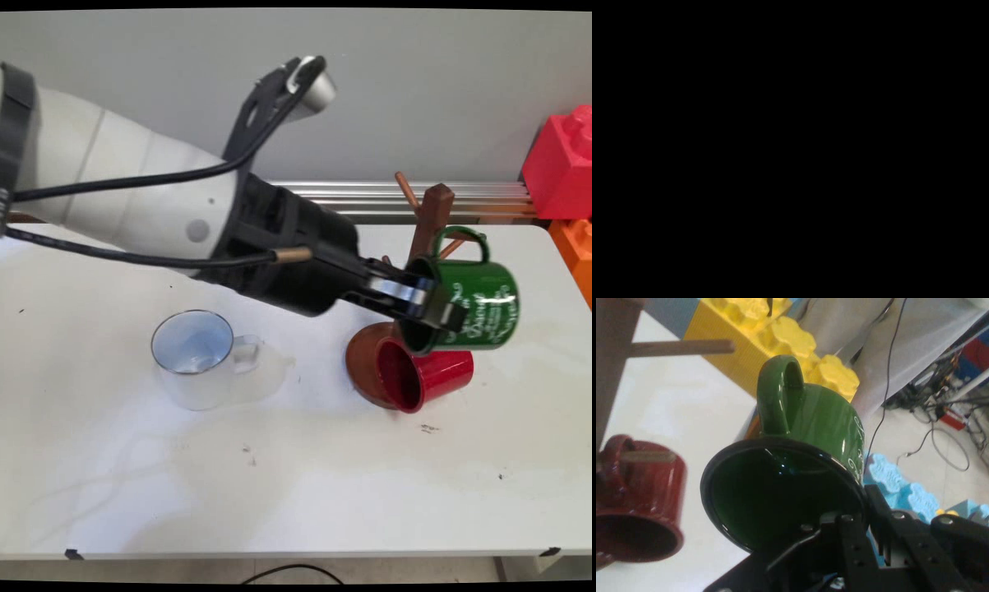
How far is the red mug at <639, 500> from where the picture was taken? (Unit: m) Leave out the unit. Answer: 0.32
How far is the point at <876, 423> from where the picture was taken? (Unit: m) Leave out the unit. Answer: 1.83
Find the distance between the point at <697, 392> and the camera. (Unit: m) Leave out the unit. Answer: 0.58
